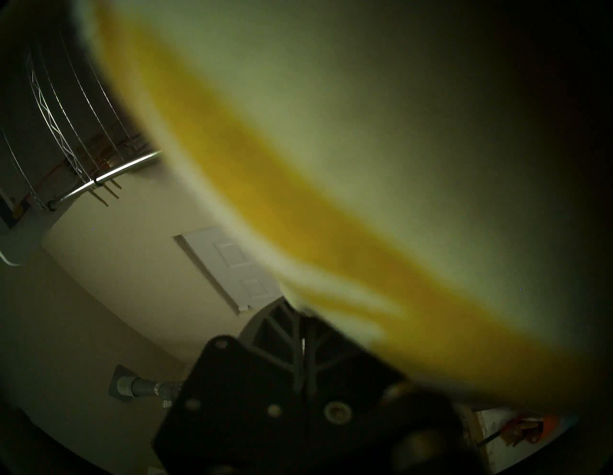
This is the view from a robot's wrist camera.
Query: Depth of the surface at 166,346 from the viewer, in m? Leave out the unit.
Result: 2.168
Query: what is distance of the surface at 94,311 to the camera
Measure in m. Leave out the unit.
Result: 1.615
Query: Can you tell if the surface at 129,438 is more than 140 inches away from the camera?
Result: no
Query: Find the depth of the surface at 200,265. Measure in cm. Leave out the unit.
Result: 143.1
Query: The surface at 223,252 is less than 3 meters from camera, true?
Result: yes
